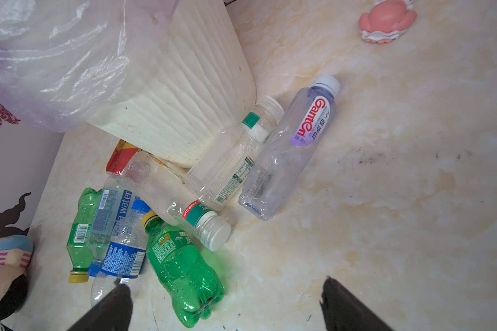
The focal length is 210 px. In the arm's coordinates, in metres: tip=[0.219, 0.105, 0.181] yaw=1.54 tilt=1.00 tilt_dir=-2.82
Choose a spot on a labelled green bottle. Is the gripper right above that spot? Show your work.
Labelled green bottle: at (80, 254)
Going straight down, the gripper lands at: (302, 288)
Offset right in the picture: about -0.371 m
Offset up in the picture: about 0.047 m
Picture right, in the arm's axes = (cos(yaw), sin(yaw)) = (cos(1.54), sin(1.54)) = (0.031, 1.000)
Picture up, in the arm's axes = (-sin(yaw), cos(yaw)) = (-1.000, 0.031)
Move = offset right * picture right + offset up * picture up = -0.371 * (0.031, 1.000) + 0.047 * (-1.000, 0.031) = (-0.059, -0.370) m
Target = tip + move = (0.219, 0.105) + (-0.059, -0.370) = (0.160, -0.265) m
Length of the move = sqrt((-0.059)^2 + (-0.370)^2) = 0.375 m
Lined up (within 0.02 m)? 0.375 >= 0.02, so no
